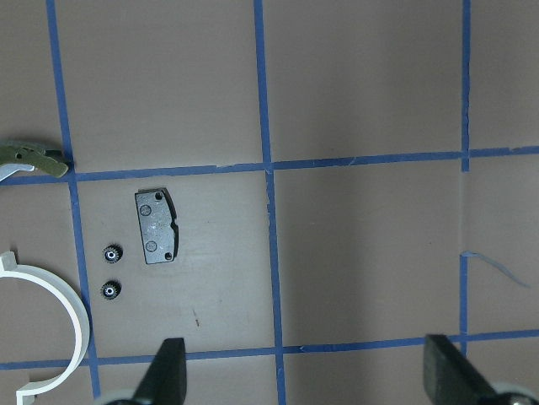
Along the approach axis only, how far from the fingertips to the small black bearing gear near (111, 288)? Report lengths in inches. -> 12.5 inches
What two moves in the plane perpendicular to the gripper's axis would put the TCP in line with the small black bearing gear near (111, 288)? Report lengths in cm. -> 21.2 centimeters to the left; 8.2 centimeters down
